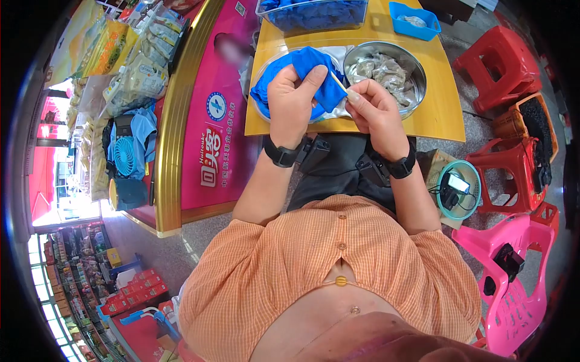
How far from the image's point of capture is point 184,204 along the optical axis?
15.69 inches

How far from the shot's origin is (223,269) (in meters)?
0.220

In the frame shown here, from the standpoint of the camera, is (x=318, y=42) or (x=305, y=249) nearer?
(x=305, y=249)

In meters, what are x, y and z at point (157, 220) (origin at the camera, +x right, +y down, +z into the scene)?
(-0.294, 0.074, 0.316)

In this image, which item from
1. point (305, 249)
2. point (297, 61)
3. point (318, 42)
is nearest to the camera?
point (297, 61)

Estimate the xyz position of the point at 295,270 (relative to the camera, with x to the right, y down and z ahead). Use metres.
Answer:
(0.002, 0.106, 0.217)

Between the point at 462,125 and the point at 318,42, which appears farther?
the point at 318,42

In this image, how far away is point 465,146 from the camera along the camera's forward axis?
646 mm

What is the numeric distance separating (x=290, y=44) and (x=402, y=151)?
1.553ft

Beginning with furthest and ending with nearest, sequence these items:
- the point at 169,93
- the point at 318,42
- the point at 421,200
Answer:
the point at 318,42
the point at 169,93
the point at 421,200

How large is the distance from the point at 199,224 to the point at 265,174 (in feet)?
3.525

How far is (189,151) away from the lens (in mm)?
404

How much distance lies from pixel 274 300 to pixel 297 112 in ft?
0.763

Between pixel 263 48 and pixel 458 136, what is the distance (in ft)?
2.030

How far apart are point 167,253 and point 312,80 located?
1.703 metres

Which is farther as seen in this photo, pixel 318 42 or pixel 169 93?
pixel 318 42

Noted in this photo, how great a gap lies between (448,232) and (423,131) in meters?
0.733

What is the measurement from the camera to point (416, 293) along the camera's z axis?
0.520ft

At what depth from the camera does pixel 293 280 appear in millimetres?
203

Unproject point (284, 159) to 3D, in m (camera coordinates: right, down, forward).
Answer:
(-0.015, -0.040, 0.275)

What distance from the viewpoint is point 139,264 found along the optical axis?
1353 mm

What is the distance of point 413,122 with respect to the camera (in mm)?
356

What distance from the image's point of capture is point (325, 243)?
251mm
